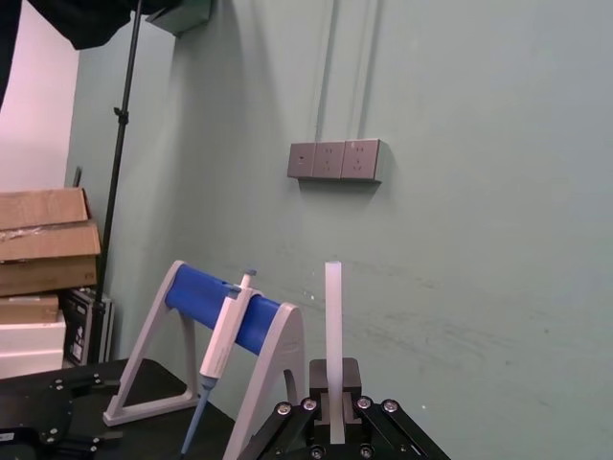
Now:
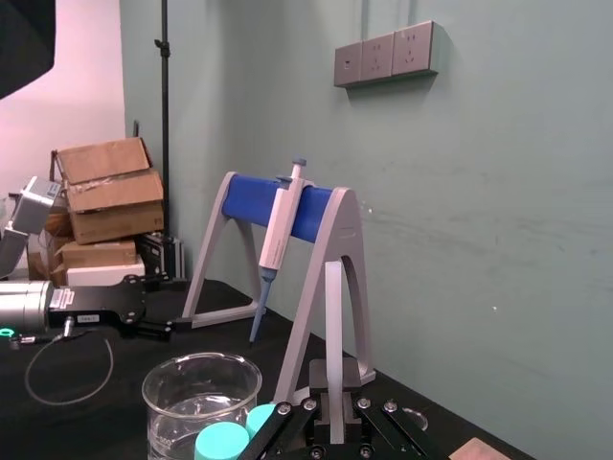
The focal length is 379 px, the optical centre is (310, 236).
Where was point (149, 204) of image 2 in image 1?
[82, 258]
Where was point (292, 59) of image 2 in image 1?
[249, 143]
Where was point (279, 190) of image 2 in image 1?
[227, 299]
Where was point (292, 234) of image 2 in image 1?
[236, 341]
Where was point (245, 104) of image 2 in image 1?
[198, 175]
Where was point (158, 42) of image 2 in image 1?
[117, 110]
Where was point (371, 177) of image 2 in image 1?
[315, 266]
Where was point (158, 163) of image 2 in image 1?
[98, 214]
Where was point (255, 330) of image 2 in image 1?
[188, 441]
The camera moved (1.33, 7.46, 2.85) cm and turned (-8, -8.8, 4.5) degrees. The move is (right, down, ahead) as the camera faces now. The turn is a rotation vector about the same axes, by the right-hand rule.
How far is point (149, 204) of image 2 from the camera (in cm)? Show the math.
Match in image 1: (82, 258)
Lens distortion: small
Without the rotation = (82, 258) rotated by (8, 8.8, -4.5) degrees = (156, 220)
Shift in y = 220 - 204 = 16 px
Pixels from centre = 220 - 236 = -16 px
Depth = (focal length * move down - pixels from centre * move ahead) / shift = (379 * 7.46 - (-16) * 2.85) / 16 = (2827.34 - (-45.6)) / 16 = 2872.94 / 16 = 179.6 cm
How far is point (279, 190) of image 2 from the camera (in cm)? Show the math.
Match in image 1: (227, 299)
Lens distortion: small
Without the rotation = (227, 299) rotated by (8, 8.8, -4.5) degrees = (290, 249)
Shift in y = 249 - 190 = 59 px
Pixels from centre = 249 - 236 = 13 px
Depth = (focal length * move down - pixels from centre * move ahead) / shift = (379 * 7.46 - 13 * 2.85) / 59 = (2827.34 - 37.05) / 59 = 2790.29 / 59 = 47.3 cm
